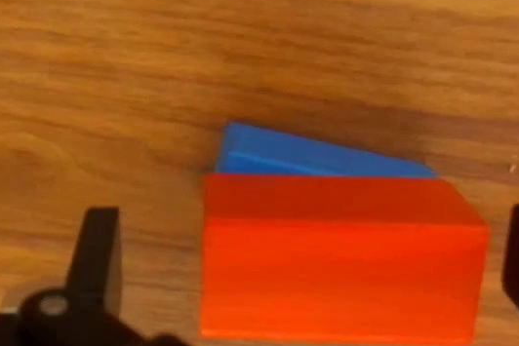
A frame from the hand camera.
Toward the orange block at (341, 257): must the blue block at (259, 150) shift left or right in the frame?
right
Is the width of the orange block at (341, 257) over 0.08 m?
No.
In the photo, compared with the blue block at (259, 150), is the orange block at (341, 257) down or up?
down
